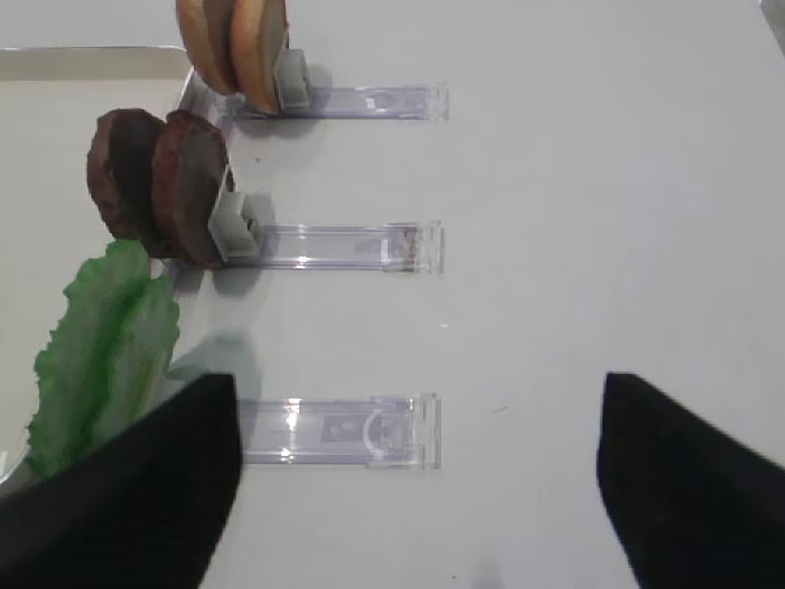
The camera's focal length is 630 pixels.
(1) What is the remaining forward travel for the fingers to reach the lettuce at 106,356?
a: 9 inches
b: 3 inches
c: 2 inches
d: 5 inches
Solution: d
(2) right shift needed to reach the lettuce at 106,356?
a: No
b: Yes
Solution: a
